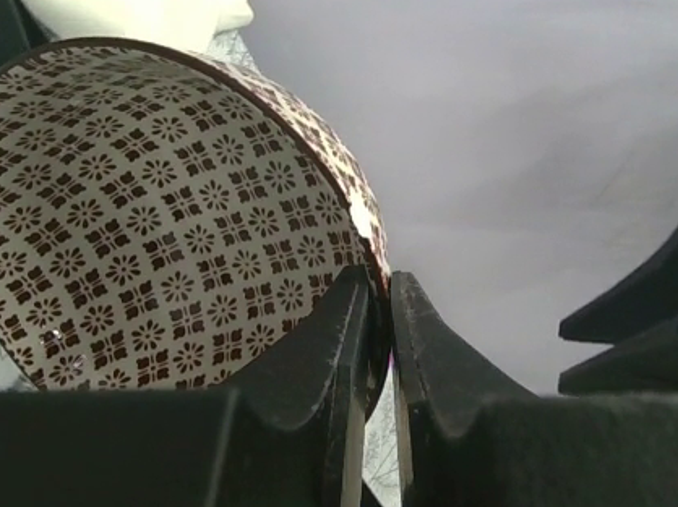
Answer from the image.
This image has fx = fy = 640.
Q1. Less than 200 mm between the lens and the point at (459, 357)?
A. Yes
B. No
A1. A. Yes

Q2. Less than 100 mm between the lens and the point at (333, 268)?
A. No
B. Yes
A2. A. No

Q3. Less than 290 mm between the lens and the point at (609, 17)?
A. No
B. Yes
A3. A. No

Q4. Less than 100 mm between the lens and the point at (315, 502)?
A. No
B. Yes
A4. B. Yes

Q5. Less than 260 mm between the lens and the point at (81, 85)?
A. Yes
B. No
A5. A. Yes

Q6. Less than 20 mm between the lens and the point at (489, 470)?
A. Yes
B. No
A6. B. No

